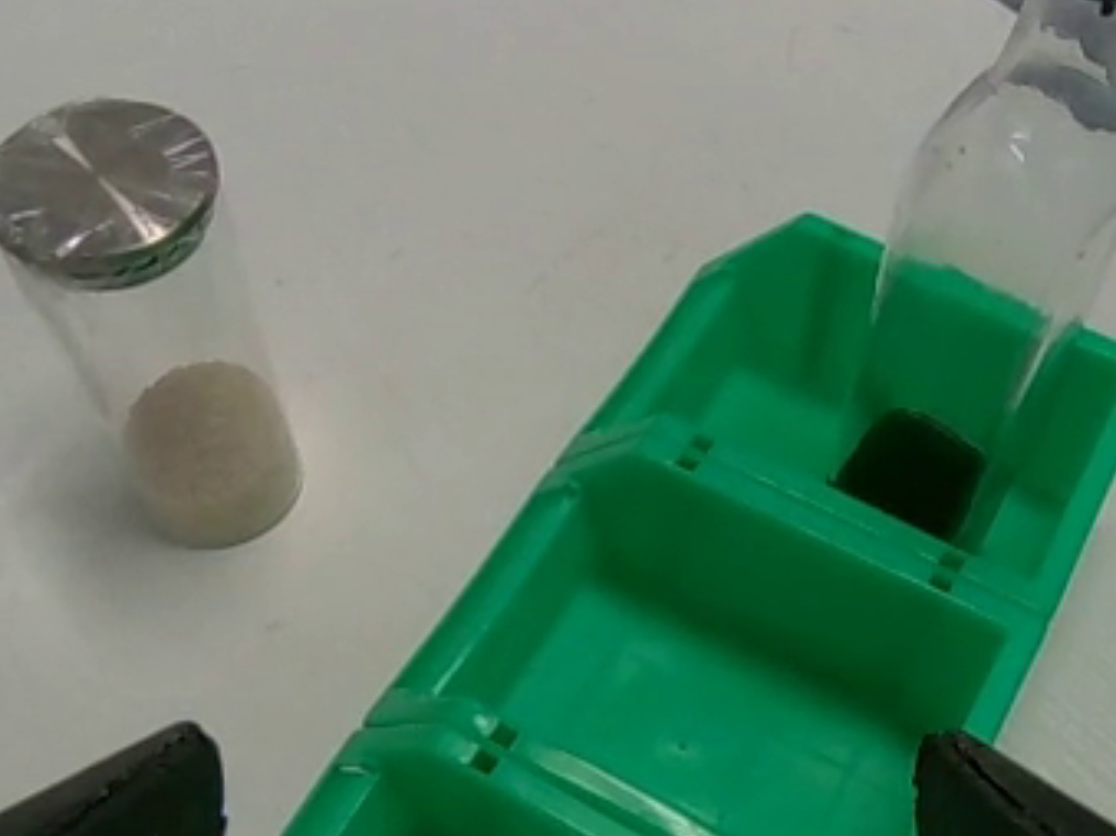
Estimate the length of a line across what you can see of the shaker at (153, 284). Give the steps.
True span ≈ 16.0 cm
Opposite edges: (56, 110), (282, 515)
Span in pixels = √((282 − 56)² + (515 − 110)²) = 464 px
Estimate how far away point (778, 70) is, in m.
0.642
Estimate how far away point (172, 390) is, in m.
0.416
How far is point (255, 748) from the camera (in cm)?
45.1
